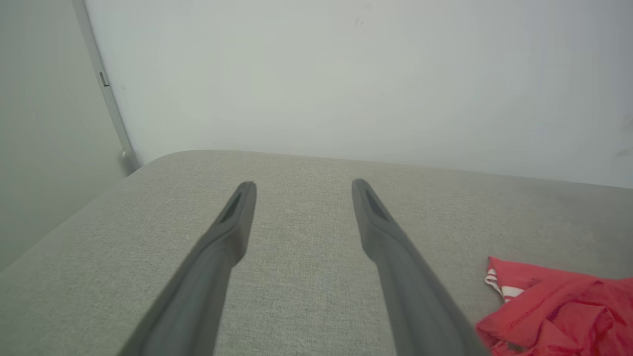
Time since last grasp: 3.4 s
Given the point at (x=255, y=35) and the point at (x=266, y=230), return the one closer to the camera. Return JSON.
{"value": "point at (x=266, y=230)"}
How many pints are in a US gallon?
8 pints
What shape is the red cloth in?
It is an irregular, crumpled heap.
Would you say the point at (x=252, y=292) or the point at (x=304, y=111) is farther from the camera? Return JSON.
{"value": "point at (x=304, y=111)"}
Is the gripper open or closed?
The gripper is open.
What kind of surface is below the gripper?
A plain grey, fabric-like surface
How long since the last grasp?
3.4 s
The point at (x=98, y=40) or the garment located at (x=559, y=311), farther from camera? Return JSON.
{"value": "point at (x=98, y=40)"}
